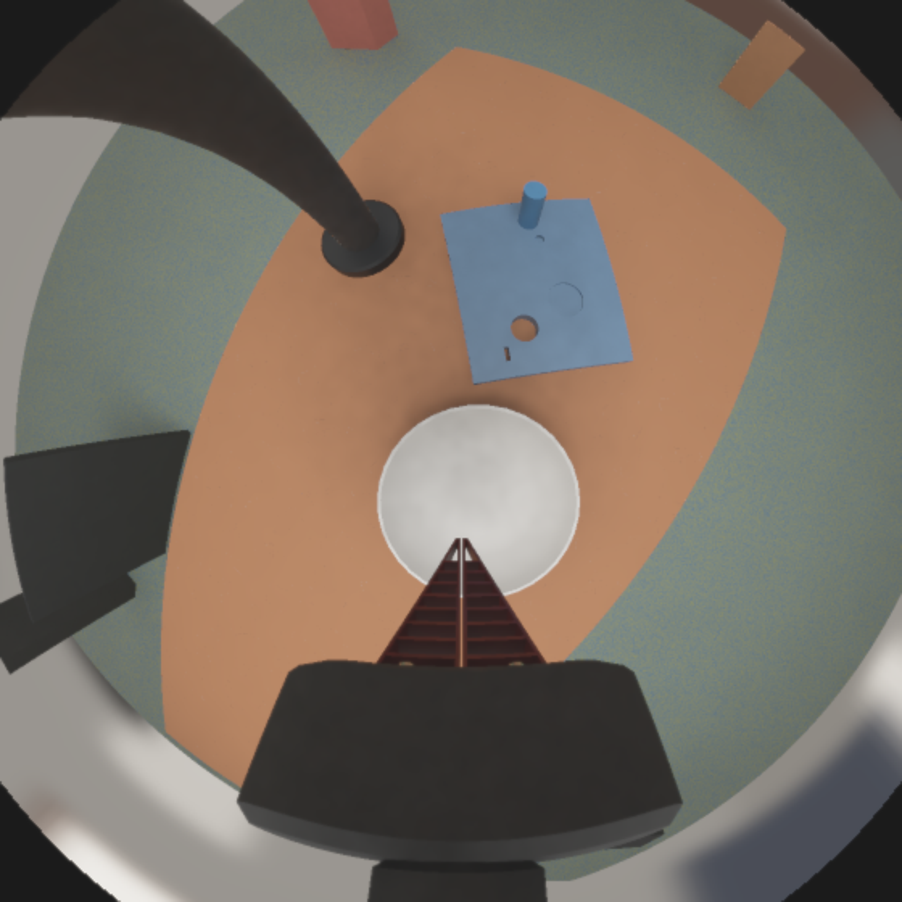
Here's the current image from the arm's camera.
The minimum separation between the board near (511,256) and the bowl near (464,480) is 3.1 cm.
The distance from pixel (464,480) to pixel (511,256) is 22.4 cm.
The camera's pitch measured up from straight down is 9°.
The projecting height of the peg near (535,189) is 5.8 cm.
